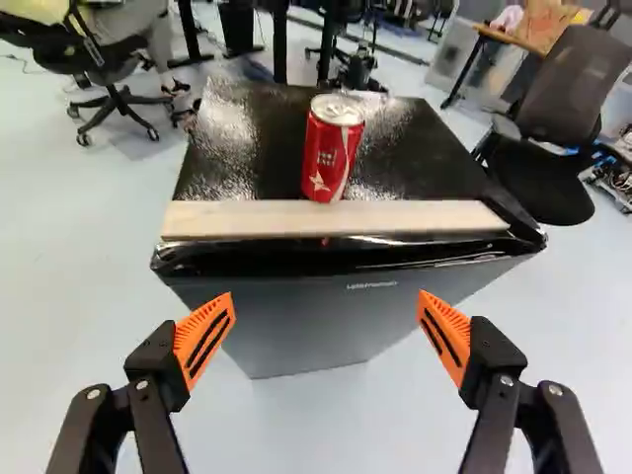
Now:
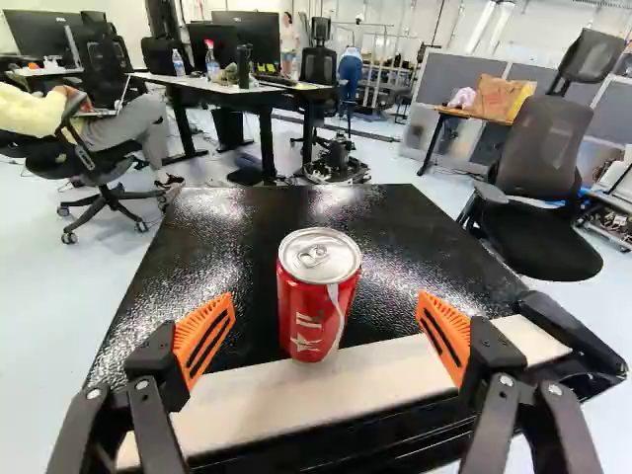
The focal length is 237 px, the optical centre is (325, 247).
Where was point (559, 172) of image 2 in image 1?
[580, 116]
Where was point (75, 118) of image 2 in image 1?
[81, 4]
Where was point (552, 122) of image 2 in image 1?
[588, 60]
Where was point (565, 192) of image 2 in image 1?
[581, 138]
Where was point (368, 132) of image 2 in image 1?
[395, 49]
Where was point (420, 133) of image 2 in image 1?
[453, 57]
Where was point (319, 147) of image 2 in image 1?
[337, 62]
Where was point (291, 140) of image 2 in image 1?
[307, 50]
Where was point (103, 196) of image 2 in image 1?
[112, 97]
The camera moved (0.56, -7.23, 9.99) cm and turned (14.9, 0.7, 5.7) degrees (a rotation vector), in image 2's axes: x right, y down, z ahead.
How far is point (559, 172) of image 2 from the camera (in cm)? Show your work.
Same point in image 1: (580, 116)
Lens distortion: too large to triangulate
Depth ≈ 113.4 cm
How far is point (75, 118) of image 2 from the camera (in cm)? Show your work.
Same point in image 1: (81, 4)
Lens distortion: too large to triangulate
Depth ≈ 105.8 cm
